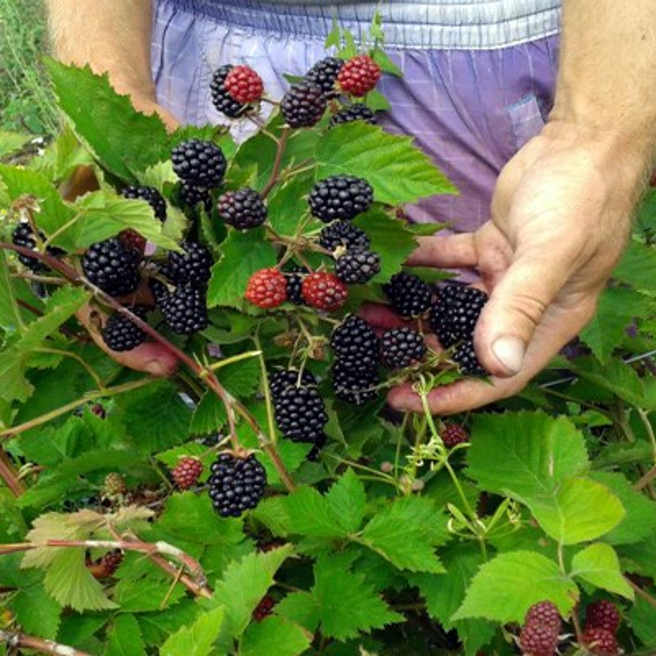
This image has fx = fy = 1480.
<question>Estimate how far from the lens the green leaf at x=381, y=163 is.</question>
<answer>Around 24.1 inches.</answer>
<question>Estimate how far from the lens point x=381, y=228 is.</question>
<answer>Around 24.3 inches.</answer>
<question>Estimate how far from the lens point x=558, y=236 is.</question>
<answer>Around 24.6 inches.</answer>
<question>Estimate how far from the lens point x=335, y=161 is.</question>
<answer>Around 24.1 inches.</answer>
